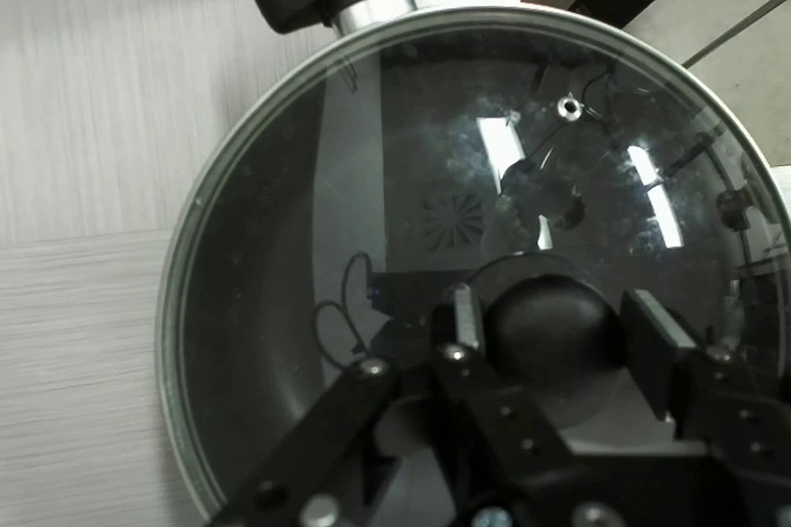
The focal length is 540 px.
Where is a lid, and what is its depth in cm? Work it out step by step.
Pixel: (490, 134)
Endpoints: (162, 298), (759, 154)
Apparent size = √((759 - 162)² + (298 - 154)²) = 614 px
True size ≈ 23.7 cm
Depth = focal length × true size / apparent size = 540 × 23.7 / 614 = 20.8 cm
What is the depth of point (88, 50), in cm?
29.2
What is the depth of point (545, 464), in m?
0.085
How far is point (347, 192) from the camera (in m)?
0.204
